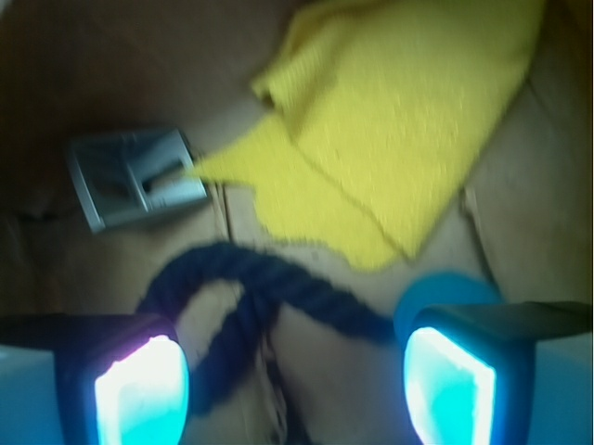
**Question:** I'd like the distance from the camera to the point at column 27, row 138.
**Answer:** The point at column 27, row 138 has a depth from the camera of 4.8 inches.

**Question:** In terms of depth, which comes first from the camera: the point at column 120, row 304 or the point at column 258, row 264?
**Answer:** Between the point at column 120, row 304 and the point at column 258, row 264, the one that comes first in depth is the point at column 258, row 264.

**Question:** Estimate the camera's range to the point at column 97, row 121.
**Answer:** Seen from the camera, the point at column 97, row 121 lies at a depth of 5.3 inches.

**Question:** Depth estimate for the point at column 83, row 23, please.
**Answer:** Seen from the camera, the point at column 83, row 23 lies at a depth of 4.0 inches.

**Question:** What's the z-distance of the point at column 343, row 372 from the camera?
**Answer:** Along the camera's viewing axis, the point at column 343, row 372 is 5.5 inches out.

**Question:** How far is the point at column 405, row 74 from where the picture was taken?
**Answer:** From where the picture was taken, the point at column 405, row 74 is about 5.0 inches away.

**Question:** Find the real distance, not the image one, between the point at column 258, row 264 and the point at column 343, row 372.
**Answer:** The point at column 258, row 264 and the point at column 343, row 372 sit about 2.6 inches from each other.

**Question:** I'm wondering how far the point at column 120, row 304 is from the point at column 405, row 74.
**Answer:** The estimated distance from the point at column 120, row 304 to the point at column 405, row 74 is 7.1 inches.

